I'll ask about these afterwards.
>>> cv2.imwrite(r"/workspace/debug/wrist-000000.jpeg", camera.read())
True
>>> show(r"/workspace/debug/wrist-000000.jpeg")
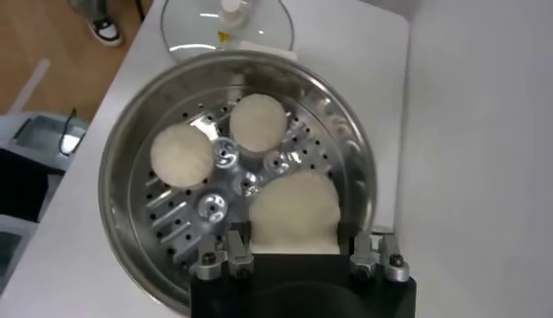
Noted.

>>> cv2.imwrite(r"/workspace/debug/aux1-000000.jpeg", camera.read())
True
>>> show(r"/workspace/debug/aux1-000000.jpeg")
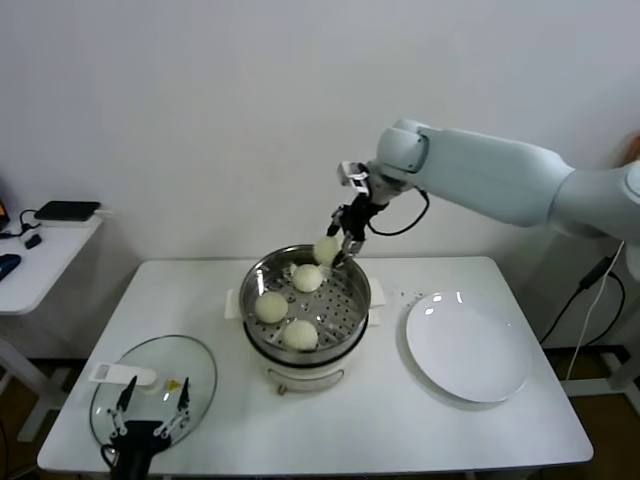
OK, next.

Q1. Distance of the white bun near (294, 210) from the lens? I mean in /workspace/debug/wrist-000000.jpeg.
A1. 0.195 metres

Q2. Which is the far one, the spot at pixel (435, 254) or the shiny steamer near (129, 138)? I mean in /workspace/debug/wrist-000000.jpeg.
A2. The spot at pixel (435, 254)

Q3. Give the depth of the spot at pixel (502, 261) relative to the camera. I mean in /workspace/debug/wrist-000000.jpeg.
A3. 0.339 metres

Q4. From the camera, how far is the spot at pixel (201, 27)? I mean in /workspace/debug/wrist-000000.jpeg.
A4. 0.610 metres

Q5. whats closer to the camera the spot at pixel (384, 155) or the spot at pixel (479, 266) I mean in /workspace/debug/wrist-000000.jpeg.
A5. The spot at pixel (479, 266)

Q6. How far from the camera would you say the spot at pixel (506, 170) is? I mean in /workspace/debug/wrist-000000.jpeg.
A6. 0.362 metres

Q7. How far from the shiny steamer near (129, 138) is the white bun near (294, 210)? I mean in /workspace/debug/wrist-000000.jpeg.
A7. 0.219 metres

